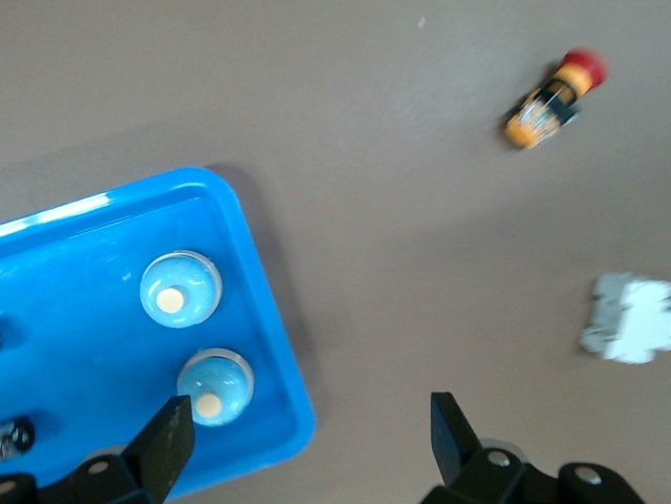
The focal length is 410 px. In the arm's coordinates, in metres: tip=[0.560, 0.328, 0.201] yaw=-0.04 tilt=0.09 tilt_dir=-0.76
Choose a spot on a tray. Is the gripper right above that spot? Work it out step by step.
Tray: pixel (89, 368)
Going straight down, the gripper lands at: (307, 281)
Offset right in the image ≈ -0.193 m
Offset up in the image ≈ -0.072 m
Image right, in the arm's axes = (cos(yaw), sin(yaw)) = (cos(-0.04), sin(-0.04)) = (0.999, -0.040)
Image up, in the arm's axes = (-sin(yaw), cos(yaw)) = (0.040, 0.999)
Move = offset right × image right + offset up × image up = -0.193 × (0.999, -0.040) + (-0.072) × (0.040, 0.999) = (-0.196, -0.064) m
Goal = tip + move = (0.560, 0.328) + (-0.196, -0.064) = (0.364, 0.264) m
Distance to move = √((-0.196)² + (-0.064)²) = 0.206 m
Lined up (within 0.02 m)? 0.206 ≥ 0.02, so no
